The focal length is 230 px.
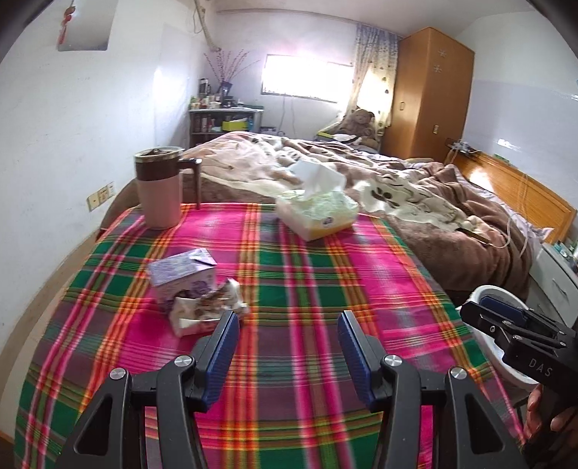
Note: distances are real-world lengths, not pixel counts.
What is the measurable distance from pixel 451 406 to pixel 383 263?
0.34 m

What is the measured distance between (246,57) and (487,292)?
293.7 centimetres

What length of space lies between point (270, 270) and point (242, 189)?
1.353 feet

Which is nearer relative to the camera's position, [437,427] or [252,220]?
[437,427]

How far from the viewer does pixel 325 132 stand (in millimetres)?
2388

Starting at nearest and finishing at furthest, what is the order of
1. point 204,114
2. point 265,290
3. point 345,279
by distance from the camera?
point 265,290 → point 345,279 → point 204,114

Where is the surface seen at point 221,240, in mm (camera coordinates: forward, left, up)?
(362, 108, -9)

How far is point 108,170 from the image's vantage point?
108.7 cm

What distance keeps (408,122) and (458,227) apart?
160.1 cm

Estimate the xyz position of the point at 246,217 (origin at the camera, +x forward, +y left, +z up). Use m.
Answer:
(0.432, 0.079, 0.032)

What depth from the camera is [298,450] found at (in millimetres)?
125

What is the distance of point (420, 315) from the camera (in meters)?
0.27

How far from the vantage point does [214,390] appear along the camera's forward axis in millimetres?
69

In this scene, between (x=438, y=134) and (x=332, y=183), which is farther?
(x=438, y=134)

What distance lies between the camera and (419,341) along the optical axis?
0.761ft

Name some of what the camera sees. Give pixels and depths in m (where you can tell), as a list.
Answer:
- small purple carton (182,276): 0.213 m
- brown lid (158,170): 0.325 m
- plaid tablecloth (292,278): 0.310 m
- white trash bin (495,293)
- crumpled wrapper (207,306): 0.224 m
- tissue box (317,213): 0.385 m

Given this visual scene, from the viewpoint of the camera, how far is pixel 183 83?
5.699 ft

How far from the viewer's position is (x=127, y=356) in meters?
0.17
